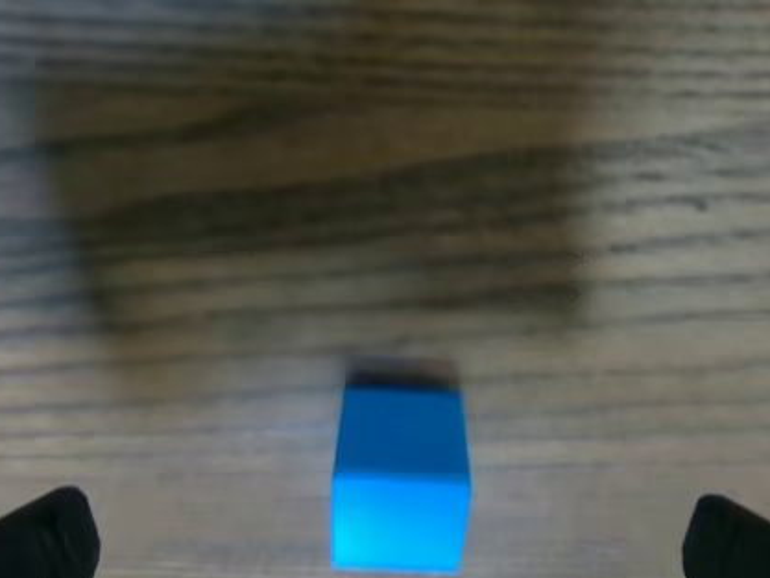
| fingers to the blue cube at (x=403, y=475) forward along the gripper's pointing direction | 0.012 meters. |
